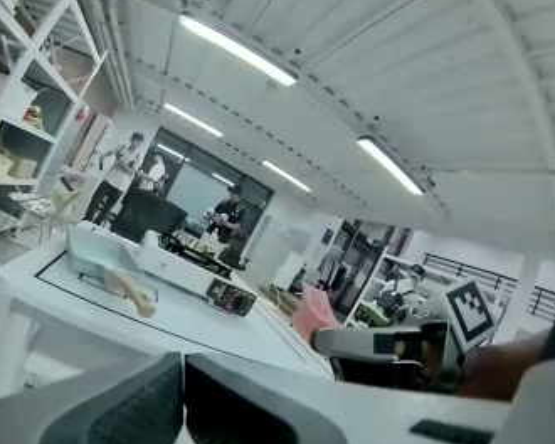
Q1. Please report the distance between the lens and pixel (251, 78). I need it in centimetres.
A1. About 314.7 centimetres.

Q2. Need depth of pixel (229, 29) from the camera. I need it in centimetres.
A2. Looks like 227.5 centimetres.

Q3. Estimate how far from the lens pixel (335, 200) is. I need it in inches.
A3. Roughly 214.4 inches.

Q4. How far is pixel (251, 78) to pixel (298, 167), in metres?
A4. 2.250 metres

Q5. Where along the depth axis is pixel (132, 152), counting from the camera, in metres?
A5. Roughly 3.023 metres.

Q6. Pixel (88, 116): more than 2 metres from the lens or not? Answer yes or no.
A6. Yes

